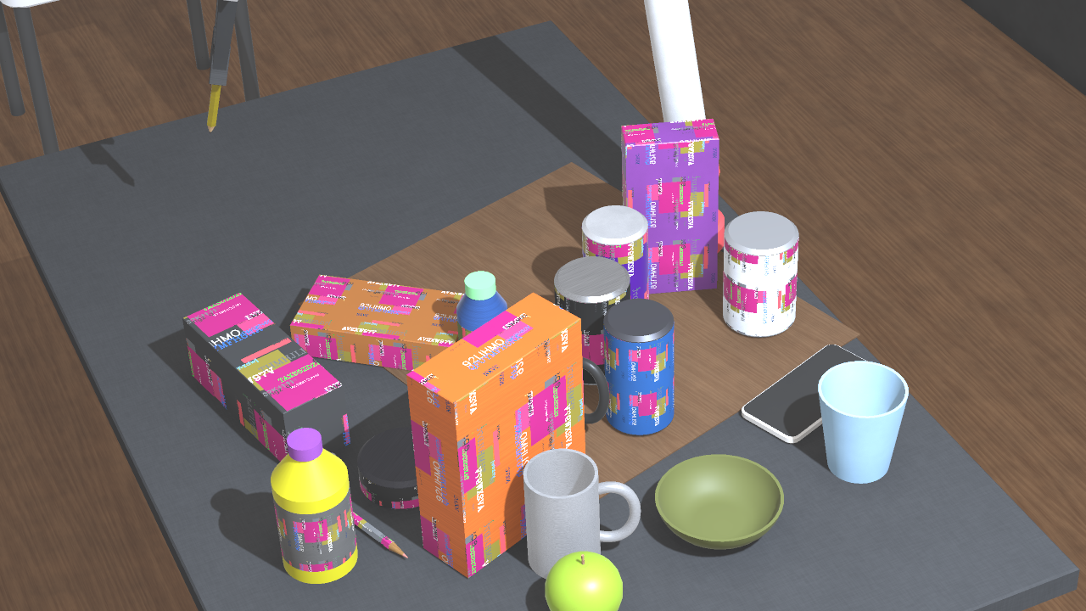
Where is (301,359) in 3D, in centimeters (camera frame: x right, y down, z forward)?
(-23.2, 5.2, 205.8)

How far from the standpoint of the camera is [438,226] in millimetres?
2355

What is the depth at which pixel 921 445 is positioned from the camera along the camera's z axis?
2036 millimetres

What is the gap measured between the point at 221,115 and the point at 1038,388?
1515 millimetres

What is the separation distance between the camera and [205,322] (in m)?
2.110

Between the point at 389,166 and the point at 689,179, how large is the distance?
0.439 m

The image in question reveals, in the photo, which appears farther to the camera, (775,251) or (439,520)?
(775,251)

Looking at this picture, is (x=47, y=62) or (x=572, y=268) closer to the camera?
(x=572, y=268)

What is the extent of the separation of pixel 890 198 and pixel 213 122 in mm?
1936

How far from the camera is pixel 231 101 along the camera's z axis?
4.229m

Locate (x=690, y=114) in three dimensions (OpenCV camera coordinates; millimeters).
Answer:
(150, -194, 2185)

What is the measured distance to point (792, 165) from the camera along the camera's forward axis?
397.3 centimetres

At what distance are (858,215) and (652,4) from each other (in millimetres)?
1793

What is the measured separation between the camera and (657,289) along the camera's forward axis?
223.7 cm

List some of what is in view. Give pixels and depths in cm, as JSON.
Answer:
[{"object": "box", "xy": [375, 322], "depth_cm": 215.5}]

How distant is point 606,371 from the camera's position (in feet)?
6.686

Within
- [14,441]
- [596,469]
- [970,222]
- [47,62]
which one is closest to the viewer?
[596,469]

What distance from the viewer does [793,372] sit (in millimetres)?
2116
